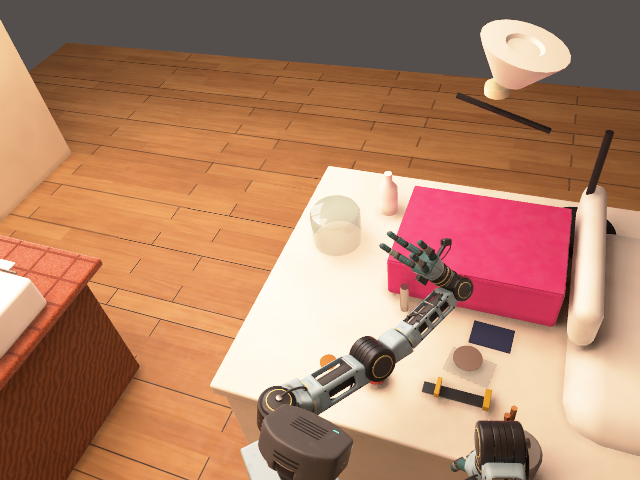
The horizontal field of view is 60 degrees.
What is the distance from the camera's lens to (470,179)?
139.77 inches

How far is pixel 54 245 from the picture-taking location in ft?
11.616

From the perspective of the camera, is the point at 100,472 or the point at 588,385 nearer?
the point at 588,385

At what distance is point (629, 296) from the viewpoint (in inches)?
68.66

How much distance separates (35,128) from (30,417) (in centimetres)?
243.2

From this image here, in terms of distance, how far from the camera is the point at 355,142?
3.956 m

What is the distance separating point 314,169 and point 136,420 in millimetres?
1968

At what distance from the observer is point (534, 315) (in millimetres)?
1747

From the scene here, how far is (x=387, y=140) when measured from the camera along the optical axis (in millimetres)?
3931

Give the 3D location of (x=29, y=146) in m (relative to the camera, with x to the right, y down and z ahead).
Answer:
(-2.044, -0.658, 3.878)

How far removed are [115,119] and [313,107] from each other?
1.640 meters

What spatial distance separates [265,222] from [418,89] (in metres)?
1.781

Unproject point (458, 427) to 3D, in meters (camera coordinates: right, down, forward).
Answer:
(0.395, 0.535, 1.572)

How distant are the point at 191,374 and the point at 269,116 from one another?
2.266 meters

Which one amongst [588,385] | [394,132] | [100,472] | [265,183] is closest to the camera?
[588,385]

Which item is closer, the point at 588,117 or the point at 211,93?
the point at 588,117

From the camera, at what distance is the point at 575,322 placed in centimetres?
159.4

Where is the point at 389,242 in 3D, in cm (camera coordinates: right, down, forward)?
(26.5, 1.0, 209.8)

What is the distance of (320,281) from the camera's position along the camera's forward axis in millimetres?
2001

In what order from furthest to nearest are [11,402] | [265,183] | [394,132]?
1. [394,132]
2. [265,183]
3. [11,402]

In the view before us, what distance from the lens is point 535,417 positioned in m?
1.568

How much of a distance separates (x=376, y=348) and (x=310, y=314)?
22.65 inches

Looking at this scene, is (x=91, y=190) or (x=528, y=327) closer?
(x=528, y=327)
